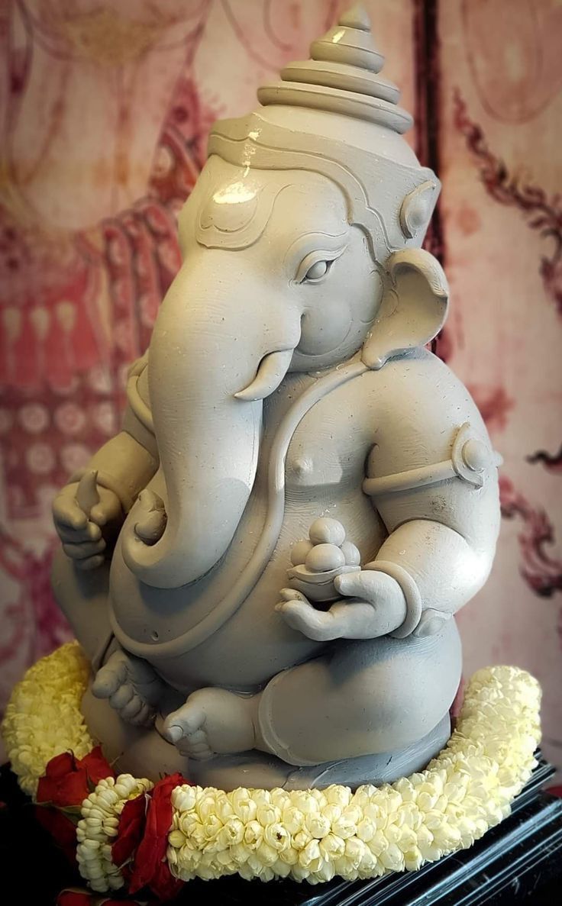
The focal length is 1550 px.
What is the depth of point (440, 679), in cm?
78.4
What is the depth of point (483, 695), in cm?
88.4
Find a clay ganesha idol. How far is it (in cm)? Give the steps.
Location: (287, 465)
Opposite edges: (250, 785), (347, 14)
Size in pixels = √((347 - 250)² + (785 - 14)²) = 777 px
True size ≈ 39.0 cm
Depth = focal length × true size / size in pixels = 1550 × 39.0 / 777 = 77.8 cm
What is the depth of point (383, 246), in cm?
77.7
